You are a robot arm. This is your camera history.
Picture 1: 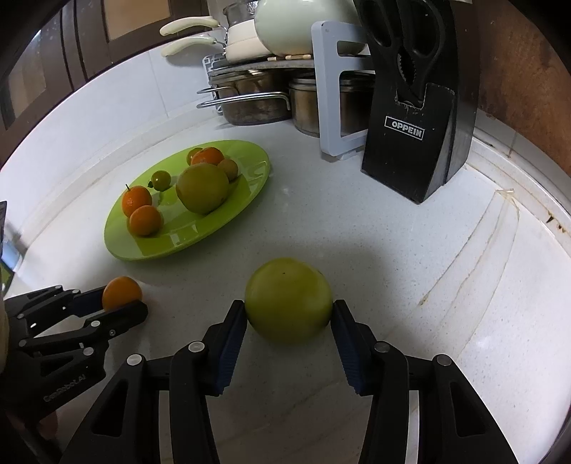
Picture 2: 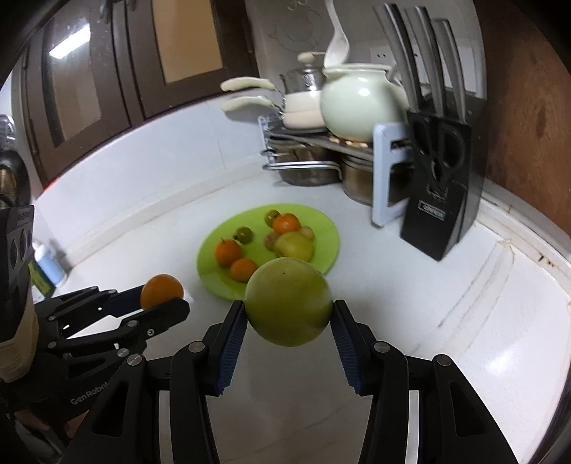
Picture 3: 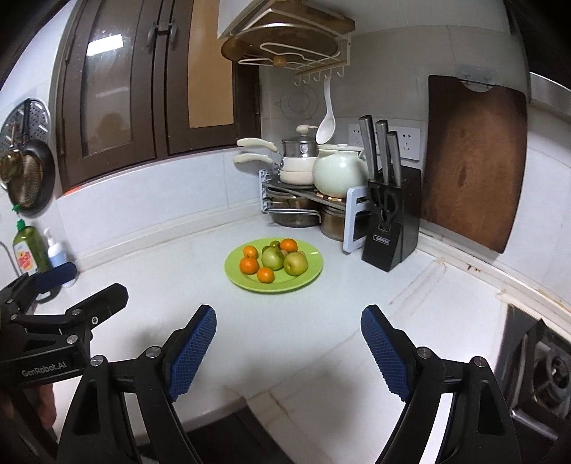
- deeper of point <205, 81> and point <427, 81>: Point <205, 81>.
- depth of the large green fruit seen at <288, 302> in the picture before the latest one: 10.0 cm.
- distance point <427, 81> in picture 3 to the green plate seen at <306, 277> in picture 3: 58.3 cm.
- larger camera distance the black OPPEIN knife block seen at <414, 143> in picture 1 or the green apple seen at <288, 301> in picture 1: The black OPPEIN knife block.
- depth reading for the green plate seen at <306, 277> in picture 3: 43.8 cm.
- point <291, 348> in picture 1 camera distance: 12.3 cm.
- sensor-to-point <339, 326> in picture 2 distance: 10.1 cm.
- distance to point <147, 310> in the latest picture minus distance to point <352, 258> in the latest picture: -16.4 cm.
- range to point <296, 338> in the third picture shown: 32.4 cm.
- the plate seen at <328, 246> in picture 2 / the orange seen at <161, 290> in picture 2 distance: 22.7 cm.
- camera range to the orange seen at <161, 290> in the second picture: 13.6 cm.
